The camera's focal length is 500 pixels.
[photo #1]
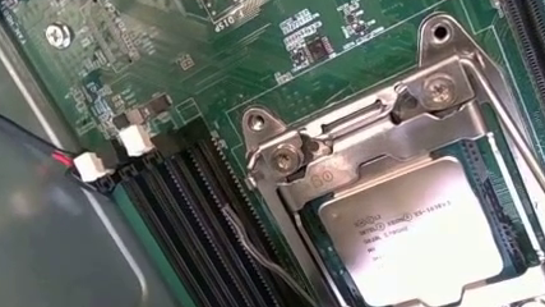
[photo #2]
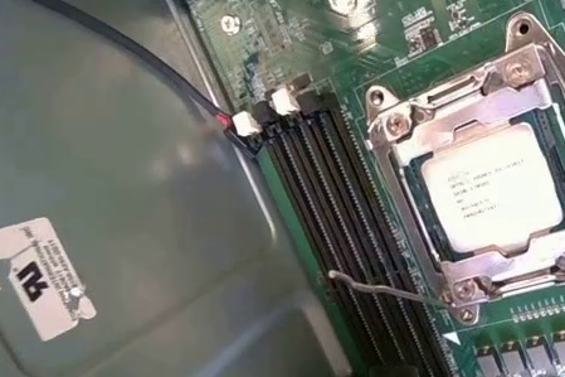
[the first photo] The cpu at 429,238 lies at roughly 14.2 cm from the camera.
